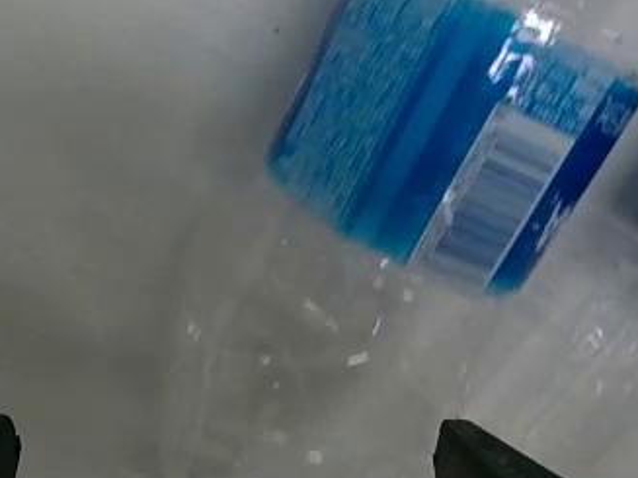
1. If only the right half of the picture were kept, would the bottle at (x=508, y=20) be cropped out?
No.
2. Swinging the camera right or left: which one points it more away from the bottle at (x=508, y=20)?
Left.
